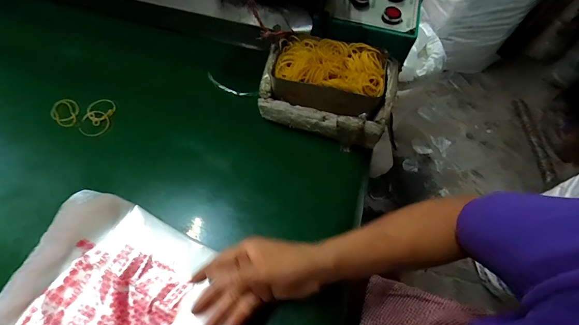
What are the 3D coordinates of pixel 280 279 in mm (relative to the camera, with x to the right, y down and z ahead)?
(-8, 115, 303)

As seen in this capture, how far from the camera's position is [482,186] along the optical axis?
118.5cm

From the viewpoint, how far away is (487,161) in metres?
1.224

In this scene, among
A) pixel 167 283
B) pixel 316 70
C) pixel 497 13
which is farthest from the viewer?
pixel 497 13

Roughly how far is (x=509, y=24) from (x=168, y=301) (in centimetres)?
145.7

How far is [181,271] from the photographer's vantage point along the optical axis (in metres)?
0.385

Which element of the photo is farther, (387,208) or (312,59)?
(387,208)

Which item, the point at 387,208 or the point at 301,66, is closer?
the point at 301,66

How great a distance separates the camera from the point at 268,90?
474mm

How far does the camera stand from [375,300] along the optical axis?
507 mm

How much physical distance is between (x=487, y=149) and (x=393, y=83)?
3.299 feet

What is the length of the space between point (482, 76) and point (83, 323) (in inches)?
65.41

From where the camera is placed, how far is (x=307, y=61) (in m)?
0.457

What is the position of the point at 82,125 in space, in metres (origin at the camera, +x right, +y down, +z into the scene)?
(-0.325, -0.058, 0.487)

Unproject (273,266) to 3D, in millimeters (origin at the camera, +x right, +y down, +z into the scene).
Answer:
(-16, 102, 305)

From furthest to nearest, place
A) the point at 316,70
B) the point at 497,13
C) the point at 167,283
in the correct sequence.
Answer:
the point at 497,13 → the point at 316,70 → the point at 167,283

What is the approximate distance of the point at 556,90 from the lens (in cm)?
128.9

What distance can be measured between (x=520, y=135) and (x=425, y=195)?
51.2cm

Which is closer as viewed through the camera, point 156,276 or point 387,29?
point 156,276

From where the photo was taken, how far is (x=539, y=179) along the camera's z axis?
121.3 centimetres

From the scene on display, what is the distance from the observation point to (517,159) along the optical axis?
1238 mm

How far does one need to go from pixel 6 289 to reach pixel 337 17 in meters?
0.551

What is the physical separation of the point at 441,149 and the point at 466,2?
0.561 metres
